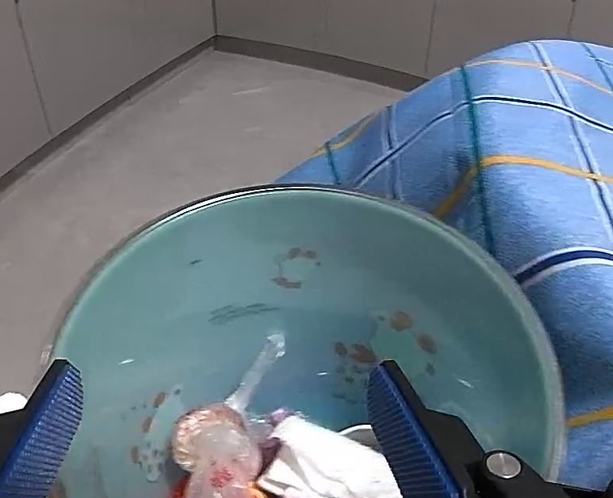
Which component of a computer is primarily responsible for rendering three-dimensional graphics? The graphics processing unit
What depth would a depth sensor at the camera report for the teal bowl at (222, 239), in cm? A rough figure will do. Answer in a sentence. It's about 27 centimetres away.
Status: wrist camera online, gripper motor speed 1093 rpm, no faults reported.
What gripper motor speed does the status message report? The reported gripper motor speed is 1093 rpm.
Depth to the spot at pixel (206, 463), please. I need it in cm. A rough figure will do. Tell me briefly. Maybe 25 centimetres.
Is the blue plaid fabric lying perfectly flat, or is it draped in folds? Draped in folds
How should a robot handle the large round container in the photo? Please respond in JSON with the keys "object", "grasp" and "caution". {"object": "teal bowl", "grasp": "pinch the rim firmly with one finger on each side of the wall", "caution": "keep it level so that the contents do not spill"}
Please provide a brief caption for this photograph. Gripper above a patterned bowl of assorted items
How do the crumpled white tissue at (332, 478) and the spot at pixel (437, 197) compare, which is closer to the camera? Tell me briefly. The crumpled white tissue at (332, 478), I think.
